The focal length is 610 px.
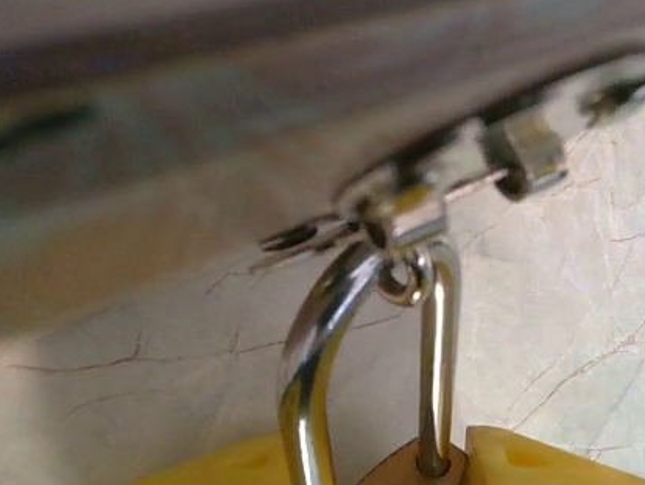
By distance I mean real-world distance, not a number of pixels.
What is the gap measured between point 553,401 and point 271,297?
6.1cm

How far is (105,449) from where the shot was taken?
91mm

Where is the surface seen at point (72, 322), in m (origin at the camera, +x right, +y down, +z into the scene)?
(-0.036, 0.011, 0.092)

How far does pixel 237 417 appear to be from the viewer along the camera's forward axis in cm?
9.8

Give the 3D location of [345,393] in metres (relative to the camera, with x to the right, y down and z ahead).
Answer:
(0.004, 0.026, 0.105)

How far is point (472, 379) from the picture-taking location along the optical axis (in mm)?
113

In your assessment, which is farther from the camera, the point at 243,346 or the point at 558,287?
the point at 558,287

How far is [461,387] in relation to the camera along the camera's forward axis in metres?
0.112

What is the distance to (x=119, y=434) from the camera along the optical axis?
0.092 m

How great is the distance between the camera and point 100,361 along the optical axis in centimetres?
9.3

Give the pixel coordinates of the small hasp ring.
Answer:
[405, 276]

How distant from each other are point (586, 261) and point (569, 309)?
12mm

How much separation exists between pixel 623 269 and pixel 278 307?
0.263 feet

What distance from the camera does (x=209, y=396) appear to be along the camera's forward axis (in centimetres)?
9.7

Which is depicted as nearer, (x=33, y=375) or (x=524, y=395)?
(x=33, y=375)

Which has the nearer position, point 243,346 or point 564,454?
point 564,454

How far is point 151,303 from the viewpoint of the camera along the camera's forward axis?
0.097 meters
